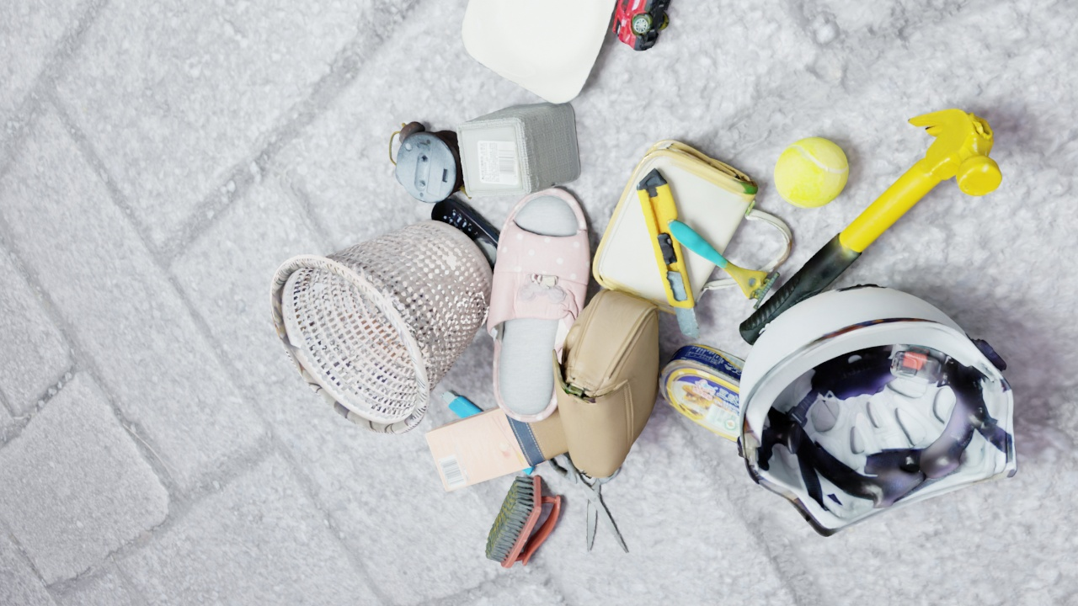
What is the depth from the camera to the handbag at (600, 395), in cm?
82.7
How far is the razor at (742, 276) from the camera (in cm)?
76.2
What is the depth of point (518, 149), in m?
0.776
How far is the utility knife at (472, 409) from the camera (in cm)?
103.0
